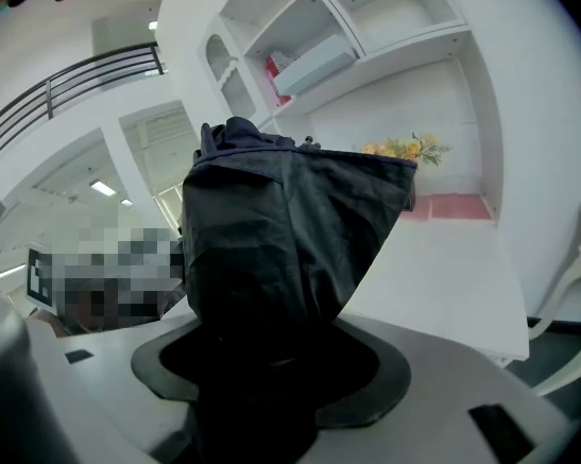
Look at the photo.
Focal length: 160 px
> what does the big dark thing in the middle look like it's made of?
It looks like thin black fabric, probably a synthetic like nylon.
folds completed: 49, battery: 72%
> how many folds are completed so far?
49 folds
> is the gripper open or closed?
Can't tell, the jaws aren't clearly visible.
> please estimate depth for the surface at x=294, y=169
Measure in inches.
The camera is 3.2 inches from the surface at x=294, y=169.
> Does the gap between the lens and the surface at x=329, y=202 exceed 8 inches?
nope
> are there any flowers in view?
Yes, yellow-orange ones.
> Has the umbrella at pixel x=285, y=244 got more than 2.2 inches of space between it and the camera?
yep
